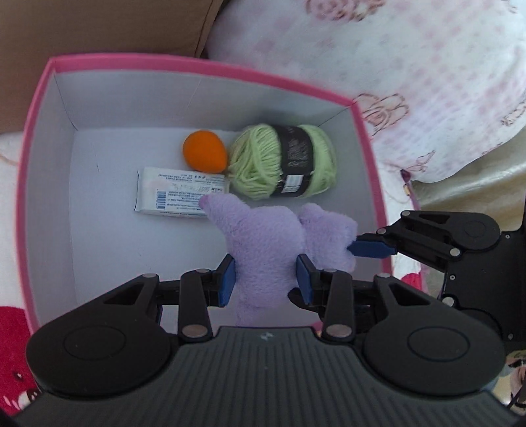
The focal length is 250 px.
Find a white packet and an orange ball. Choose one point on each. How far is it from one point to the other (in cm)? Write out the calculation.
White packet: at (179, 191), depth ≈ 22.0 cm
Orange ball: at (204, 151), depth ≈ 22.7 cm
Gap across the image ≈ 4.4 cm
Depth gap = 22.7 − 22.0 = 0.7 cm
Distance = √(gap across the image² + depth gap²) = √(4.4² + 0.7²) = 4.5 cm
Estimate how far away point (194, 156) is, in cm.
22.8
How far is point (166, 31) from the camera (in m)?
0.138
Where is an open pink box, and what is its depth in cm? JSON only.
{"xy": [204, 67], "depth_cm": 16.4}
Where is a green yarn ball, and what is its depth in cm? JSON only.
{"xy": [284, 161], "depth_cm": 22.5}
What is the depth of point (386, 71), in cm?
20.9
